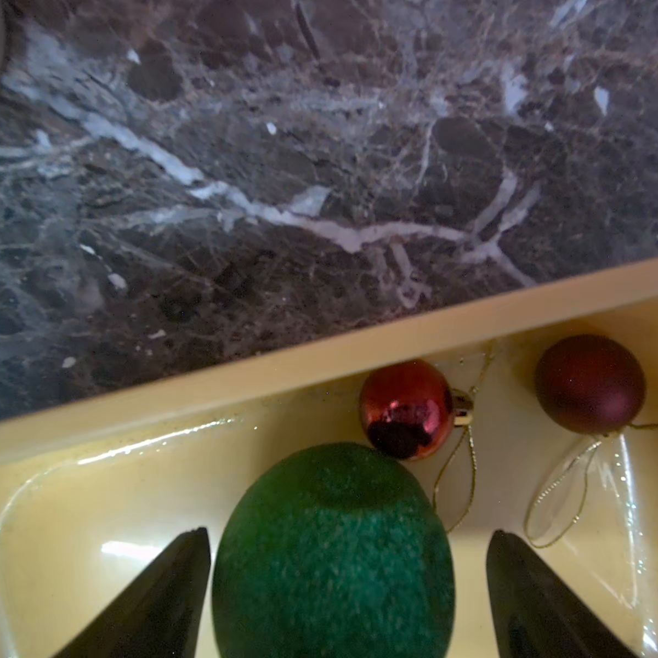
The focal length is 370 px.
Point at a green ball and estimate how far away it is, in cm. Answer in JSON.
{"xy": [332, 559], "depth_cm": 7.2}
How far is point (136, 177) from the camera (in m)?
0.115
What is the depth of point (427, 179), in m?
0.120
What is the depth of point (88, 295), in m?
0.116
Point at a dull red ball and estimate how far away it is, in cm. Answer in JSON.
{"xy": [588, 382], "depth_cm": 10.2}
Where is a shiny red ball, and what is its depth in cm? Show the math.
Position in the image: (407, 407)
Opposite edges: (360, 416), (454, 405)
Span in the image = sqrt((454 - 360)**2 + (416 - 405)**2) = 95 px
Physical span ~ 2.6 cm
Depth = focal length * physical span / span in the image = 370 * 2.6 / 95 = 10.1 cm
